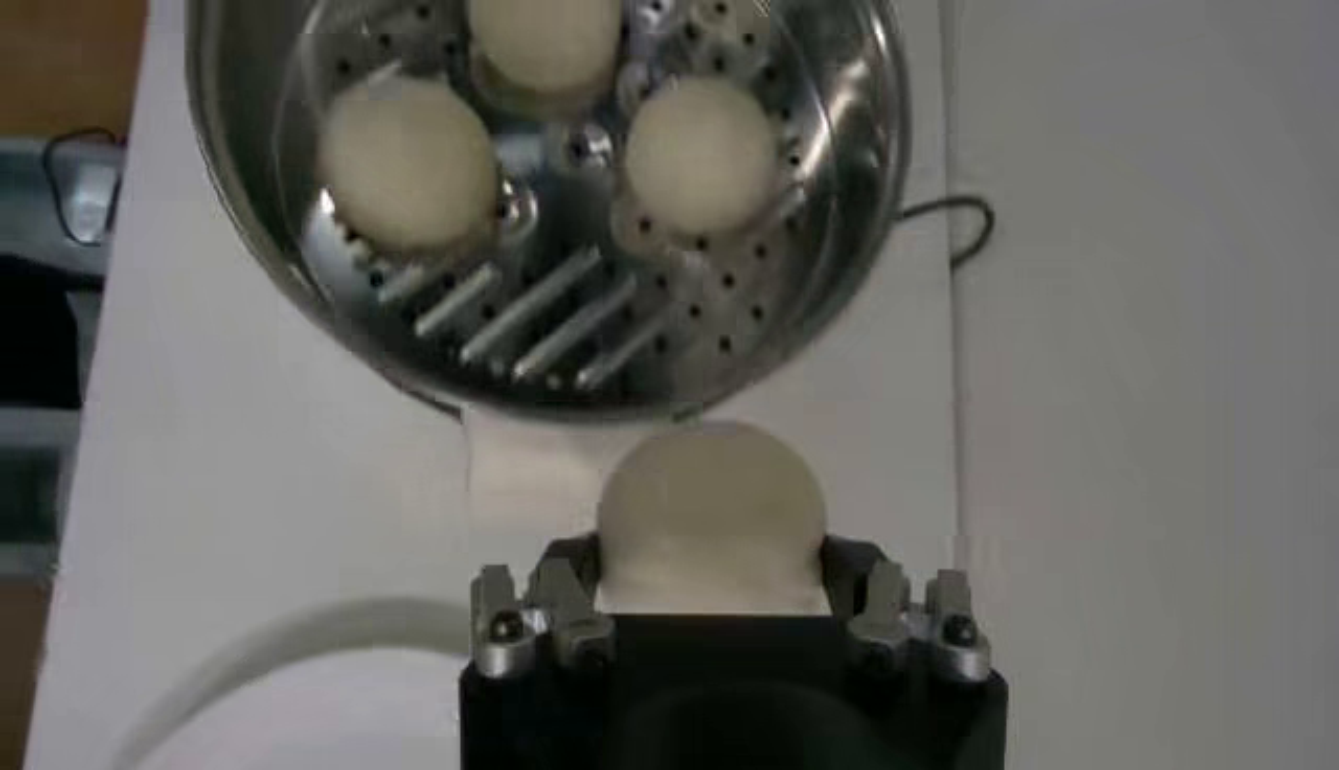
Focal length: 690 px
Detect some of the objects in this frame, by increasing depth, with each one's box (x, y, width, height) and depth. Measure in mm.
1. white plate: [140, 649, 327, 121]; 420 mm
2. black cable: [900, 195, 96, 75]; 542 mm

